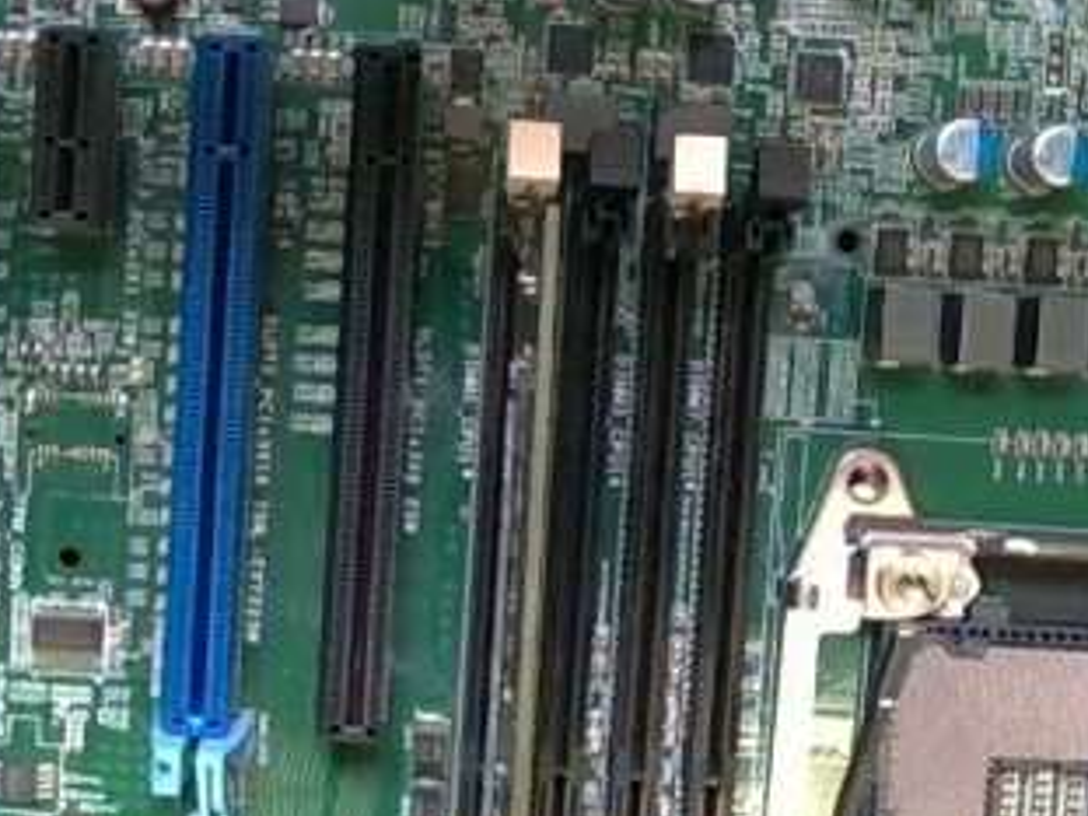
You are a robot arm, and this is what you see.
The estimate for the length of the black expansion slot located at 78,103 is 3cm.
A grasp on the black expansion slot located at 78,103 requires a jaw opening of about 1cm.
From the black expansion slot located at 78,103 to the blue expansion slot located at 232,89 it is 2cm.
